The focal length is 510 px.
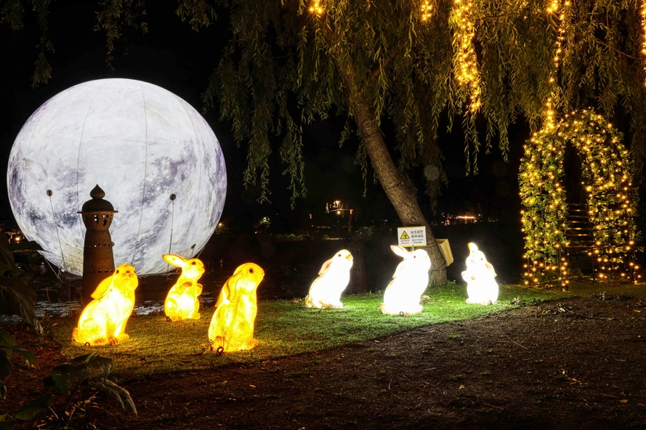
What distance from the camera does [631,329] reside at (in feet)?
18.9

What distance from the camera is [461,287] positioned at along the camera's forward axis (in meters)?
9.98

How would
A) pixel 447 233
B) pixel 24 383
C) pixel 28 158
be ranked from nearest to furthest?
1. pixel 24 383
2. pixel 28 158
3. pixel 447 233

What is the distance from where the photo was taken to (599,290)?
29.7 feet

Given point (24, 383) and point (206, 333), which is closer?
point (24, 383)

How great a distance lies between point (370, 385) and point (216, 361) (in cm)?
160

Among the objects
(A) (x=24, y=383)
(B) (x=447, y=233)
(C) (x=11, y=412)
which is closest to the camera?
(C) (x=11, y=412)

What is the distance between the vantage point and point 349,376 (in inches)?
167

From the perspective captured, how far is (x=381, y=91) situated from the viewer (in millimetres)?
7937

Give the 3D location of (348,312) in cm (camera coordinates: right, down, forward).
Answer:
(37, 143, 748)

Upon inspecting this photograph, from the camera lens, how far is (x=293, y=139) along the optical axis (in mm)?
9554

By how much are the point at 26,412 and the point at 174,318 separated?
5147mm

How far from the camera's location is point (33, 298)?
6.66ft

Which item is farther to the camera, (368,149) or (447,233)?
(447,233)

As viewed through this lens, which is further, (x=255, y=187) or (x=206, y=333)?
(x=255, y=187)

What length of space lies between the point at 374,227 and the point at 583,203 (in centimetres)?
1416

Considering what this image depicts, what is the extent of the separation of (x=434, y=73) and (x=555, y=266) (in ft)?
16.0

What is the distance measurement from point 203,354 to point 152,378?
0.81 m

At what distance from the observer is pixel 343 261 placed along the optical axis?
306 inches

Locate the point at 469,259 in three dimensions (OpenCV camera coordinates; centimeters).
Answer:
(227, 70, 793)

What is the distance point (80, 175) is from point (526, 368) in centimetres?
781

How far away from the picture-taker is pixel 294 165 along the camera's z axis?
9557 millimetres

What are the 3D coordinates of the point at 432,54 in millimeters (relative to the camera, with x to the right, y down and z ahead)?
(1481, -2159, 6913)
